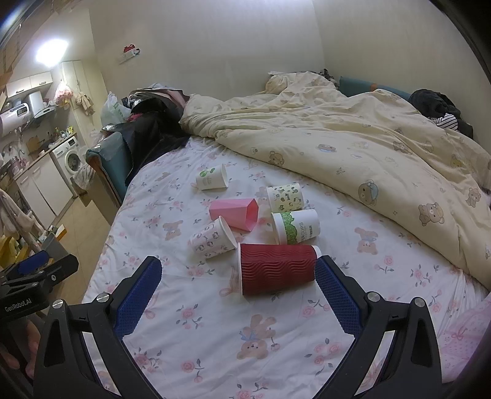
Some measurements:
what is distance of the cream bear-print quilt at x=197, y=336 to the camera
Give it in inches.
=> ~9.3 inches
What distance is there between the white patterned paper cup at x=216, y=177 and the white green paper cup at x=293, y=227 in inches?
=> ~10.7 inches
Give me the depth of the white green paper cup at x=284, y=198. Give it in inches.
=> ~14.8 inches
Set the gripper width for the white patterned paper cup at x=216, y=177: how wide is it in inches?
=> ~2.3 inches
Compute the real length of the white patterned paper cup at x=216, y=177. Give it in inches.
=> ~3.5 inches
